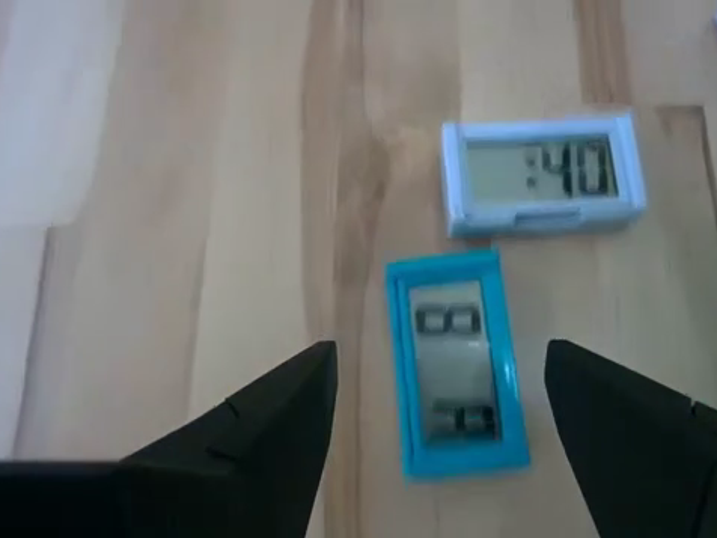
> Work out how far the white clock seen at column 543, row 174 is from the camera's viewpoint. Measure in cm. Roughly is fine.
The depth is 15 cm.
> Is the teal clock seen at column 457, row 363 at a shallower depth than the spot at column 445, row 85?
Yes
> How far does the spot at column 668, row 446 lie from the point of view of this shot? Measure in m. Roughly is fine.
Depth: 0.06 m.
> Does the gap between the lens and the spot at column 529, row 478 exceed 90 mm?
Yes
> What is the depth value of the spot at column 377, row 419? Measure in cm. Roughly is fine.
The depth is 15 cm.
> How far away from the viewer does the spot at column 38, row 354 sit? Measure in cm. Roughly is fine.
Somewhere near 16 cm.
